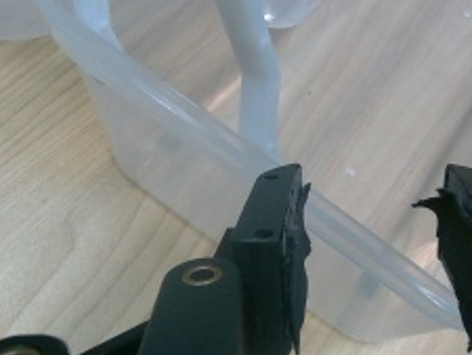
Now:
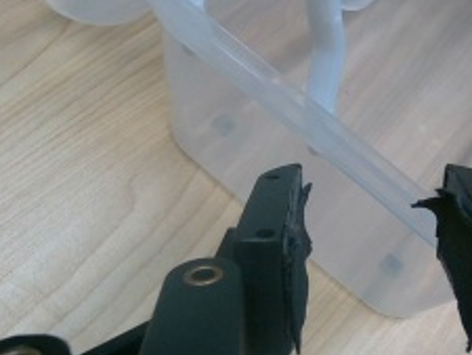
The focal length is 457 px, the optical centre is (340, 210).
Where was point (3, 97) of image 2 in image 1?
out of view
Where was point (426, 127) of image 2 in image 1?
[400, 124]
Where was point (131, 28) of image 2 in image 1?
hidden
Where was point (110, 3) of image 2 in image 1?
[26, 12]
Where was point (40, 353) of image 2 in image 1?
on the gripper
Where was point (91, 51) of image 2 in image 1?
[14, 67]
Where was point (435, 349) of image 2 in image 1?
out of view
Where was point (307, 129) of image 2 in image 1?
[244, 171]
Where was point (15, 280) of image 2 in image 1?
out of view
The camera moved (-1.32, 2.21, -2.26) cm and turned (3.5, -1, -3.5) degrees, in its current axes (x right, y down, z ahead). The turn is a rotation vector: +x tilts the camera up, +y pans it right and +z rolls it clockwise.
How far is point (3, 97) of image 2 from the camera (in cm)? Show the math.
Match in image 1: out of view, so can't triangulate
Estimated depth ≈ 22.4 cm
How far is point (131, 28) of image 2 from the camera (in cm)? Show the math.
Match in image 1: hidden, so can't triangulate
Estimated depth ≈ 25.9 cm
